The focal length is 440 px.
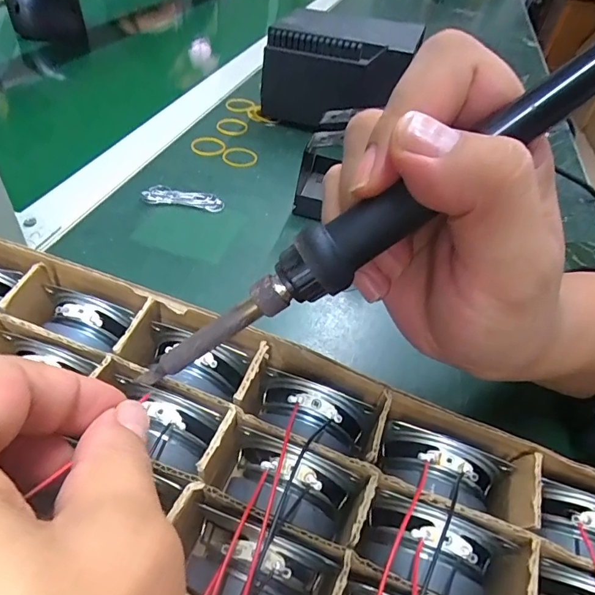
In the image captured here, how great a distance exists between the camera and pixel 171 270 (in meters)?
0.288

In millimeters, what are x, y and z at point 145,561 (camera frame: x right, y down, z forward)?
(-30, 52, 85)

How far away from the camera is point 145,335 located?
0.635ft

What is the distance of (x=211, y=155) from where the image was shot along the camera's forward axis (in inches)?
15.64

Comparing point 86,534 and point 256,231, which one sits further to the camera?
point 256,231

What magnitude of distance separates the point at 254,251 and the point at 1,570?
24.9 centimetres

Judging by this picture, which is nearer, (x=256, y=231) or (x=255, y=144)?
(x=256, y=231)

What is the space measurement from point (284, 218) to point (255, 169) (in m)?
0.075

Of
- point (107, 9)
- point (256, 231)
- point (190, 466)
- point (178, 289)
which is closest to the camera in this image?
point (190, 466)

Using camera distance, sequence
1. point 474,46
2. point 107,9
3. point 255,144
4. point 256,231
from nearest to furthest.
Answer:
point 474,46
point 256,231
point 255,144
point 107,9

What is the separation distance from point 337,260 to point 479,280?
4.1cm

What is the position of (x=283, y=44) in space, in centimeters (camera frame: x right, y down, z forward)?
(-1.3, -22.9, 40.1)

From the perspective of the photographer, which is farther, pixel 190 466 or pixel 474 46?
pixel 190 466

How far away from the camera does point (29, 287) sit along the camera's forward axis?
192 millimetres

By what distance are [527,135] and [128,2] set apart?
5.777ft

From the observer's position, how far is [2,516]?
0.244 ft

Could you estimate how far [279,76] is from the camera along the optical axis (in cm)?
42.8

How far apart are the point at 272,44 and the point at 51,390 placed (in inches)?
15.29

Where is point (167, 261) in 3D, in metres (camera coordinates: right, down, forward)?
(-0.087, -0.024, 0.292)

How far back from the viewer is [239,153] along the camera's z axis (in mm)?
403

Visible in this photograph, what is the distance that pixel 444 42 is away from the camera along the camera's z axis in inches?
4.97

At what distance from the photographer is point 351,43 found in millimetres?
391
